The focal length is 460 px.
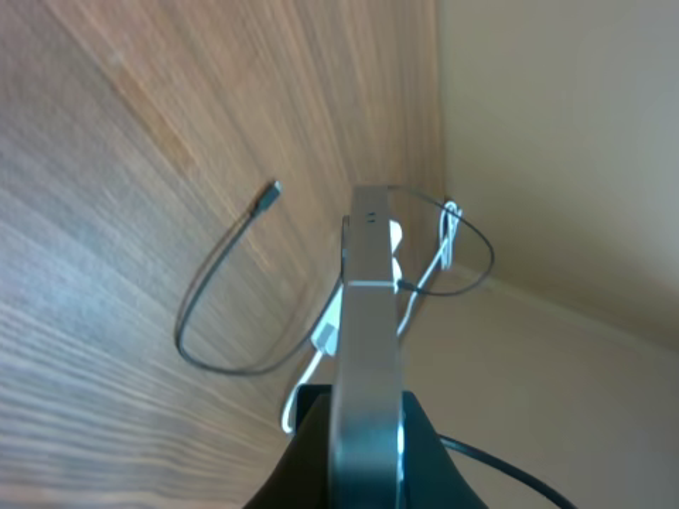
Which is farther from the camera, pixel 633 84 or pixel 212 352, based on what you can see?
pixel 633 84

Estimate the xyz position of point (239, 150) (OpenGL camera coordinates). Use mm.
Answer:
(-77, 81, -360)

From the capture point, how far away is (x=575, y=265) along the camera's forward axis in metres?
0.832

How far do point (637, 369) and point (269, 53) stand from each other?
2.943 feet

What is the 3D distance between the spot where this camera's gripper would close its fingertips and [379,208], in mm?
50

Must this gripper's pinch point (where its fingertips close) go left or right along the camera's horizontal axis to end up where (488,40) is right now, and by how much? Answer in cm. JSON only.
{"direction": "right", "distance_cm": 18.0}

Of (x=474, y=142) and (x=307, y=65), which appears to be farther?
(x=474, y=142)

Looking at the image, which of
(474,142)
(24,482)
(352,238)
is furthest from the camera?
(474,142)

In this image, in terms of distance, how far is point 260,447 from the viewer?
1.932ft

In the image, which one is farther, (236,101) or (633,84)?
(633,84)

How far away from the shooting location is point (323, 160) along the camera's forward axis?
46.5cm

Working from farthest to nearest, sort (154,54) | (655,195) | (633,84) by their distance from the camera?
(655,195) > (633,84) > (154,54)

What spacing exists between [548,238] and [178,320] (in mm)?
678

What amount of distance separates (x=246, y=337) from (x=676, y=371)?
0.842 metres

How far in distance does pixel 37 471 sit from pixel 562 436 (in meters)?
0.832

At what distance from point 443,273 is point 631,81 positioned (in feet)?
1.992

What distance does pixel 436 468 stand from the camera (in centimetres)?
6.2

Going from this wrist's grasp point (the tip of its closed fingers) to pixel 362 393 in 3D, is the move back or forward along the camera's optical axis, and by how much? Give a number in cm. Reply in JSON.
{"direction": "back", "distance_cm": 2.6}

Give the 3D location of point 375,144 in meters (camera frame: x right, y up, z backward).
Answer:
(0.044, 0.132, -0.550)

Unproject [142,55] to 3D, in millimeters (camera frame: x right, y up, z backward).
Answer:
(-112, 113, -267)

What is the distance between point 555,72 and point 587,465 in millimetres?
685

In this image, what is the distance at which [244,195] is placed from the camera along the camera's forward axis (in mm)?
385

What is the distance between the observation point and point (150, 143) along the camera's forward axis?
0.292 m

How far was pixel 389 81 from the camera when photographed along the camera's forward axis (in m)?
0.523

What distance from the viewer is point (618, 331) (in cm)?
90.1

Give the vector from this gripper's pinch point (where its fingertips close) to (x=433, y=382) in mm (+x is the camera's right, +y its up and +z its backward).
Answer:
(191, -231, -846)

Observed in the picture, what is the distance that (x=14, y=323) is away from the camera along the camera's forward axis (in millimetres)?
263
